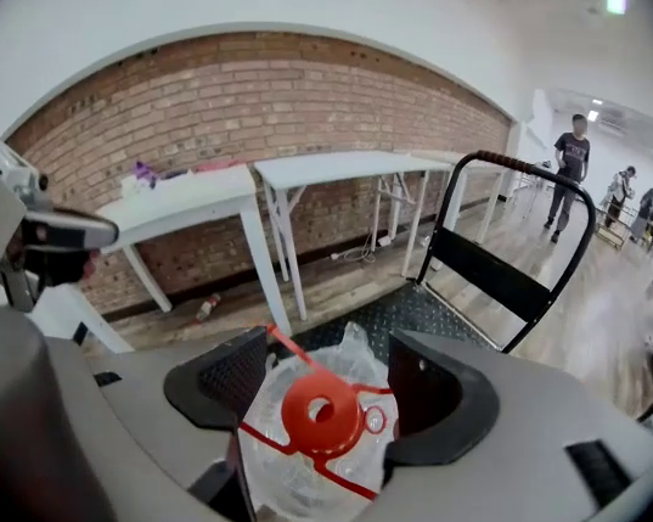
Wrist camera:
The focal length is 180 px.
Please tell me the depth of the point at (358,303) as seen from the camera.
Answer: 105.6 cm.
Camera-to-point at (476,319) range?
Answer: 87.0 cm.
Based on this photo, what's the distance between the point at (235,157) and the point at (290,123)?
Answer: 34.5 cm.
How far is it from the point at (358,303) over to the point at (459,297)?
Answer: 64.3 cm.
distance from the point at (476,319) to the point at (438,308)?
Answer: 37.0 cm.
